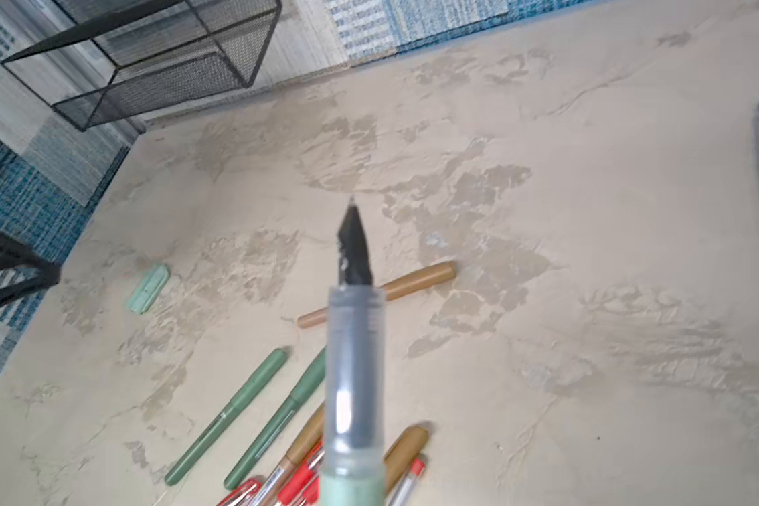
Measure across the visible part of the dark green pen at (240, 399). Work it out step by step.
Real span ≈ 14.1 cm
Opposite edges: (167, 484), (285, 348)
Span in the image = √((285 − 167)² + (484 − 348)²) = 180 px
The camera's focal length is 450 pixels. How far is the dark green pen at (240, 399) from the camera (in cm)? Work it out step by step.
Depth = focal length × real span / span in the image = 450 × 14.1 / 180 = 35.2 cm
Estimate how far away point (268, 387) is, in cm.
37.7
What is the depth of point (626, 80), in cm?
36.2
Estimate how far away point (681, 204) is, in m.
0.295
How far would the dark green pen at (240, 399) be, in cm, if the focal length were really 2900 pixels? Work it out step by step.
Depth = focal length × real span / span in the image = 2900 × 14.1 / 180 = 227.2 cm
